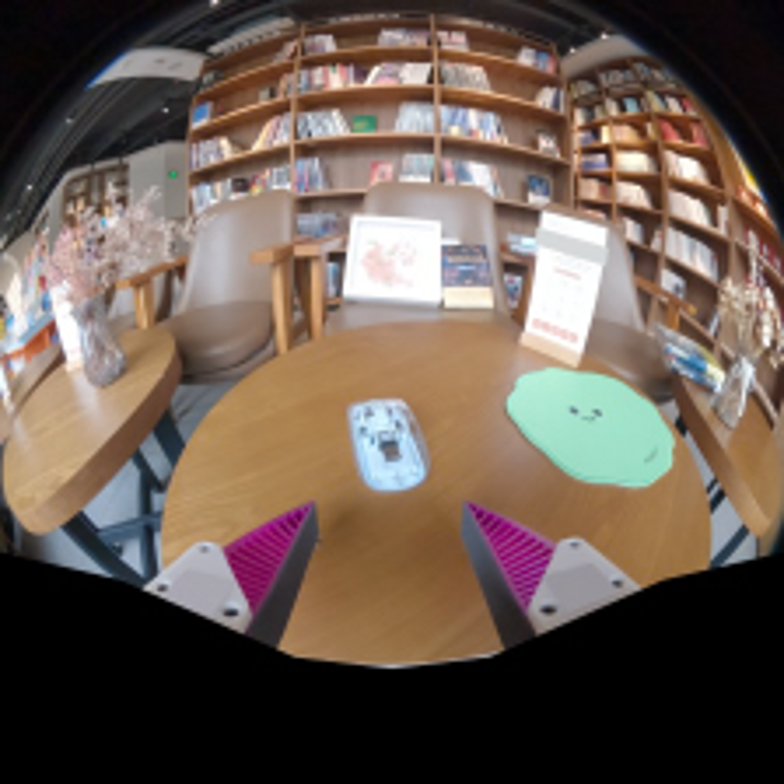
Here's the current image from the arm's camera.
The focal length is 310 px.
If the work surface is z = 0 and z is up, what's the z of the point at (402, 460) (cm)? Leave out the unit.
1.6
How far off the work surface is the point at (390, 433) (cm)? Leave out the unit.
2.2
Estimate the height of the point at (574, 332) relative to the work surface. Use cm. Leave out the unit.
4.9
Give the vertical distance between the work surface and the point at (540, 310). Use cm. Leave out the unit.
6.2
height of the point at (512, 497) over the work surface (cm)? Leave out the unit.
0.0
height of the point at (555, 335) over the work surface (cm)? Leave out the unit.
3.2
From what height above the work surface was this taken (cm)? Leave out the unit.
20.1
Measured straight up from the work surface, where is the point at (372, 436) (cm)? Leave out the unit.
2.1
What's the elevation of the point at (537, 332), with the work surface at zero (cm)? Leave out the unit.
2.6
